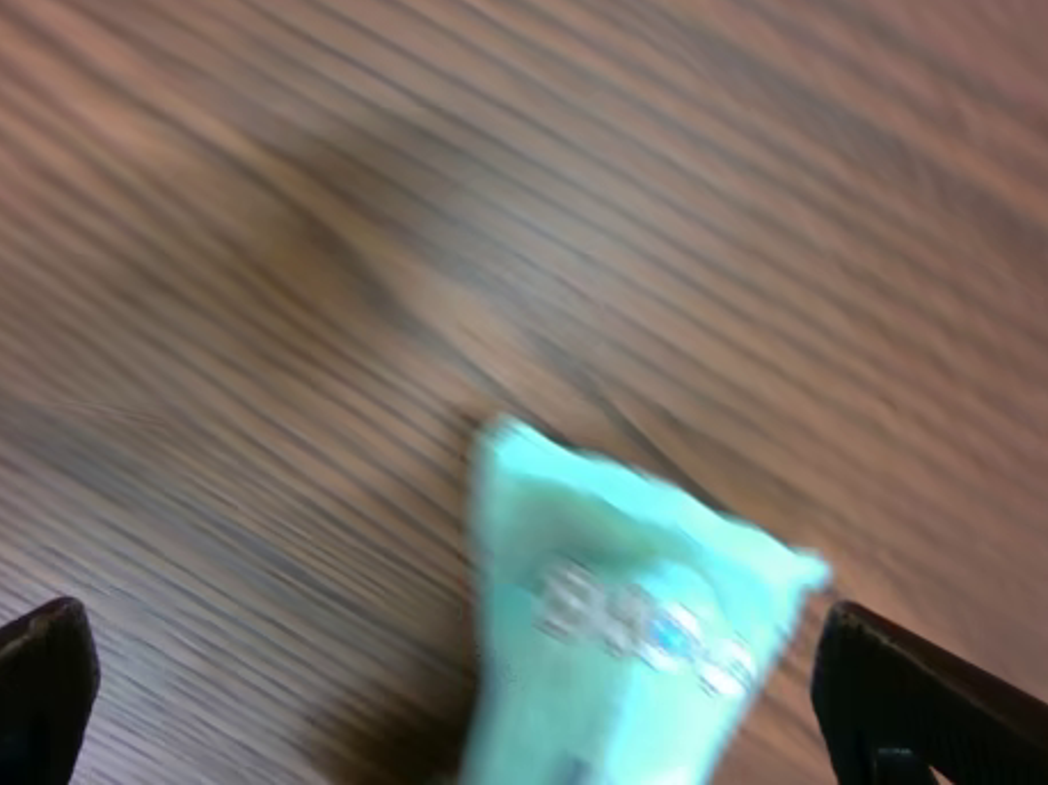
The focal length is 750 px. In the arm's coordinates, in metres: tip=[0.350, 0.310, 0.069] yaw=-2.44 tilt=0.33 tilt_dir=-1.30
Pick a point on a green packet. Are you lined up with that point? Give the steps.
Green packet: pixel (644, 593)
Going straight down, the gripper lands at: (405, 480)
Offset right in the picture ≈ 0.052 m
Offset up in the picture ≈ -0.025 m
Picture right, in the arm's axes = (cos(yaw), sin(yaw)) = (cos(-2.44), sin(-2.44)) = (-0.764, -0.645)
Picture up, in the arm's axes = (-sin(yaw), cos(yaw)) = (0.645, -0.764)
Move = offset right * picture right + offset up * picture up = 0.052 * (-0.764, -0.645) + (-0.025) * (0.645, -0.764) = (-0.056, -0.014) m
Target = tip + move = (0.350, 0.310) + (-0.056, -0.014) = (0.294, 0.296) m
Distance to move = sqrt((-0.056)^2 + (-0.014)^2) = 0.058 m
Lined up (within 0.02 m)? 0.058 >= 0.02, so no
